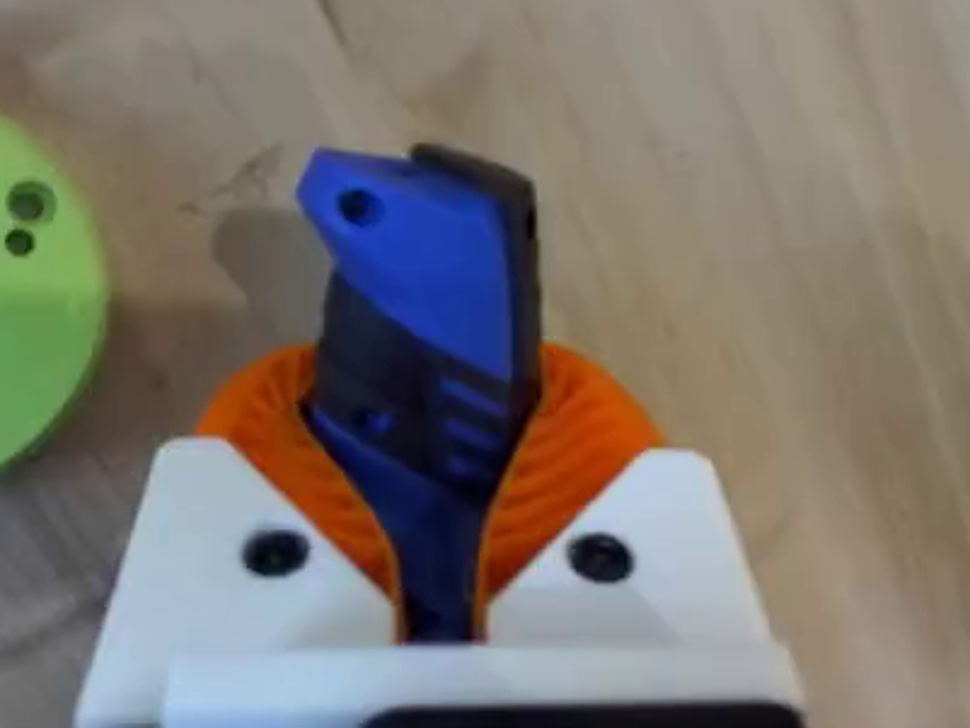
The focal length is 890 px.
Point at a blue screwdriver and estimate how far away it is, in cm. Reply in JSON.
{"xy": [426, 364], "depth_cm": 17.1}
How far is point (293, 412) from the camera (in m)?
0.173
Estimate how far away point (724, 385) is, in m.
0.350
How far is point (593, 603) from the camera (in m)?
0.133
